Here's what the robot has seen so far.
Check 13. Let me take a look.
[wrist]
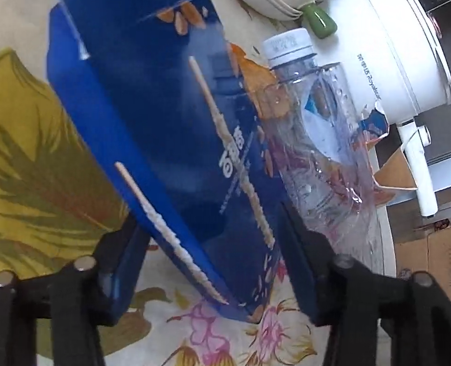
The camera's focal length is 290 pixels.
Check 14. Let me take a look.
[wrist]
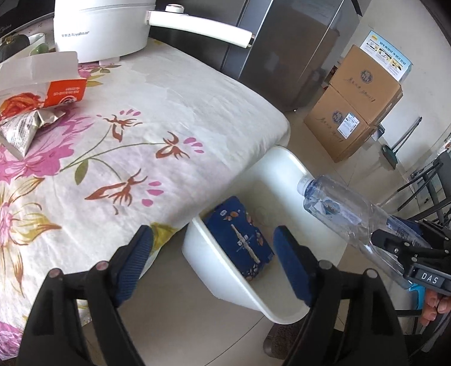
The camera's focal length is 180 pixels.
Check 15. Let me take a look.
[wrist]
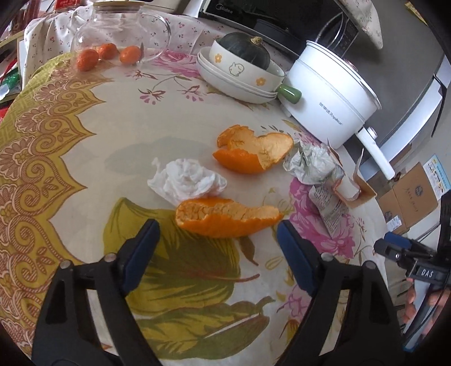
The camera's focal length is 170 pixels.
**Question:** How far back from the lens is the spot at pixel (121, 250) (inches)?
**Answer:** Approx. 2.9 inches.

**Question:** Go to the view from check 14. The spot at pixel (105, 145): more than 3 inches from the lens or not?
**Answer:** Yep.

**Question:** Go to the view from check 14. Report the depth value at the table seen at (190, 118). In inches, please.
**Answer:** Approx. 8.1 inches.

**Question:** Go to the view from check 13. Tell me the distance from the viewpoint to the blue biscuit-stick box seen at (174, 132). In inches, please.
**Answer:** Approx. 3.4 inches.

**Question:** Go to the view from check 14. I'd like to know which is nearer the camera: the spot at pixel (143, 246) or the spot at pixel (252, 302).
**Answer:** The spot at pixel (143, 246).

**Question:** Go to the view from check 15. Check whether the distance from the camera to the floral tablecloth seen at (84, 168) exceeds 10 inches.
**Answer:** Nope.

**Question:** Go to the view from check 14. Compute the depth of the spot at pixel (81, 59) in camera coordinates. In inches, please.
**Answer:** Approx. 7.5 inches.

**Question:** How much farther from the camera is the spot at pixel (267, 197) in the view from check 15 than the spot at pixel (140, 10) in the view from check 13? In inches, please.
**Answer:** 4.2 inches.

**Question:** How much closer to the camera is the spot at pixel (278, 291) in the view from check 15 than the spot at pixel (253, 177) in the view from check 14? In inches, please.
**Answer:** 10.3 inches.

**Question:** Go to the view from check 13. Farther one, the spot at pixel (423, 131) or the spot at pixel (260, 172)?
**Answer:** The spot at pixel (423, 131).

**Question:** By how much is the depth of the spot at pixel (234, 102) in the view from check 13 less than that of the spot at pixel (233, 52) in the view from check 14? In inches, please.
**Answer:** 10.4 inches.

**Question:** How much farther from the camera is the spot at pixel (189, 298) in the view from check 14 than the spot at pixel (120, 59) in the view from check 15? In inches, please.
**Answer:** 5.7 inches.

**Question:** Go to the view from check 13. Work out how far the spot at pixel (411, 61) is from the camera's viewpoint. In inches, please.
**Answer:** Approx. 10.3 inches.

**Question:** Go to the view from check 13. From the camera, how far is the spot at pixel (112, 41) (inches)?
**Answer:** Approx. 2.5 inches.

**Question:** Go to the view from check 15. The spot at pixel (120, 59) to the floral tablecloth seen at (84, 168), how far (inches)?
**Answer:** Approx. 8.8 inches.

